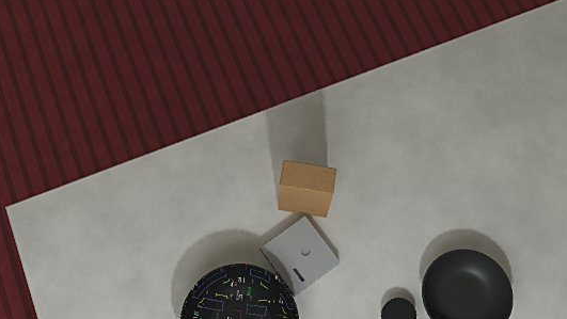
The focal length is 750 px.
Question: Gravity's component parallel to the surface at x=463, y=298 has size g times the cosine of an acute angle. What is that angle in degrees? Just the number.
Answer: 90

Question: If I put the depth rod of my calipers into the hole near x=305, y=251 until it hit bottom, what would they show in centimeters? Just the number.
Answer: 0.3

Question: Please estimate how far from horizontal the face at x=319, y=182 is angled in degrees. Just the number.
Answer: 0

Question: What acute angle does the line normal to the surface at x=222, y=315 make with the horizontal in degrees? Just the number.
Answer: 90

